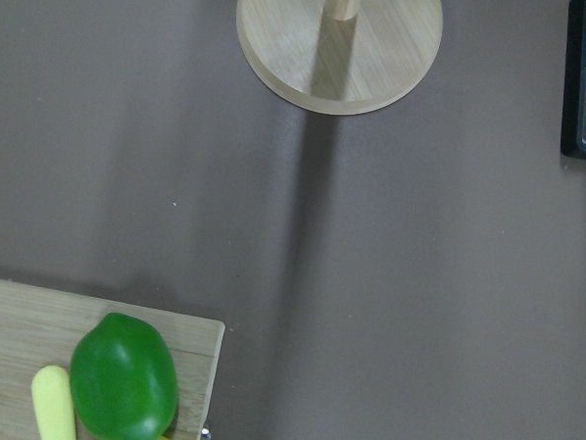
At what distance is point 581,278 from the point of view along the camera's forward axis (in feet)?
1.007

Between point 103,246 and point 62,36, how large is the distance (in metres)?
0.160

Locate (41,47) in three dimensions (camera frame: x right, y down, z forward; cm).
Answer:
(-18.2, -12.5, 32.8)

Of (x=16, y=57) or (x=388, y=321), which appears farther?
(x=16, y=57)

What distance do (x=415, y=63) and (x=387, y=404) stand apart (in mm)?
233

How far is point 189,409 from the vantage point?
27.0 centimetres

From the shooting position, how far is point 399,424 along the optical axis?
287 mm

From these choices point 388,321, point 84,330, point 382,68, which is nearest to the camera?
point 84,330

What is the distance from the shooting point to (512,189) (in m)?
0.318

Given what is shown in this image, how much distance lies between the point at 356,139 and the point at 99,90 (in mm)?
186

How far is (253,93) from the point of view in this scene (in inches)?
12.83

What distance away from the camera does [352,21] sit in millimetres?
324

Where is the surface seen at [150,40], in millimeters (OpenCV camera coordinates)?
(-104, -131, 331)

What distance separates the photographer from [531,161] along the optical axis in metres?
0.322

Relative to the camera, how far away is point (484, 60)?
13.22 inches

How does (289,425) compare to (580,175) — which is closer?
(289,425)

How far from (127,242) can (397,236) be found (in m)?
0.182

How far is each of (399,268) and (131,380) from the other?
0.178 meters

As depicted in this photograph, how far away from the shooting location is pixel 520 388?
0.961 ft

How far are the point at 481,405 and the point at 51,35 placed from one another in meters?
0.393

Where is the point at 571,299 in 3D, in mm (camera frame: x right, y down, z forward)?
(188, 53, 304)

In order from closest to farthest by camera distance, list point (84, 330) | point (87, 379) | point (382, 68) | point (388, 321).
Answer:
point (87, 379), point (84, 330), point (388, 321), point (382, 68)

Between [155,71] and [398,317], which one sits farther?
[155,71]
